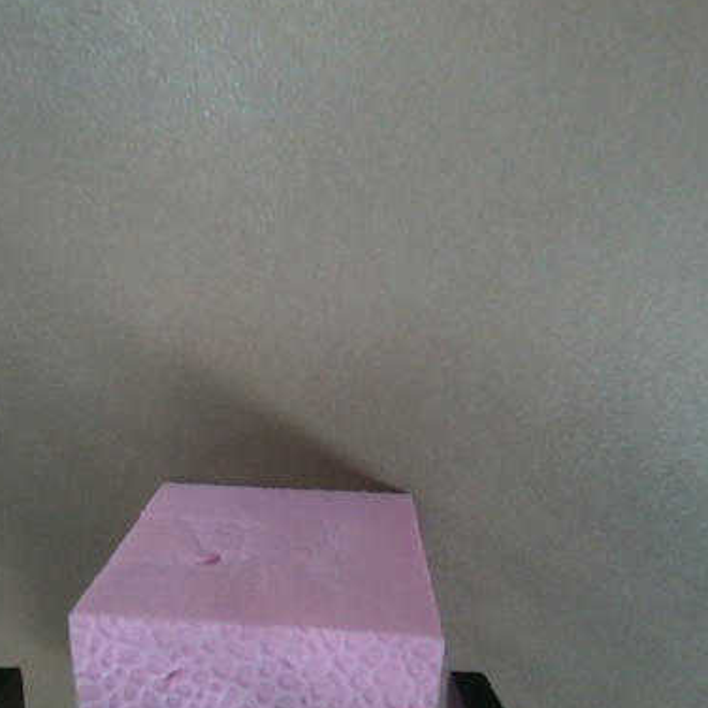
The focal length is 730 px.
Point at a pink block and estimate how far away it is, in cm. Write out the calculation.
Position in the image: (257, 635)
Edge pixels: (76, 682), (439, 682)
Span in pixels = 439 - 76 = 363 px
Physical span ≈ 6.0 cm
Depth = focal length · physical span / span in pixels = 730 · 6.0 / 363 = 12.1 cm
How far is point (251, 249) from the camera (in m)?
0.16
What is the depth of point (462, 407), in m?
0.17
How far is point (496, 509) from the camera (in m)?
0.17
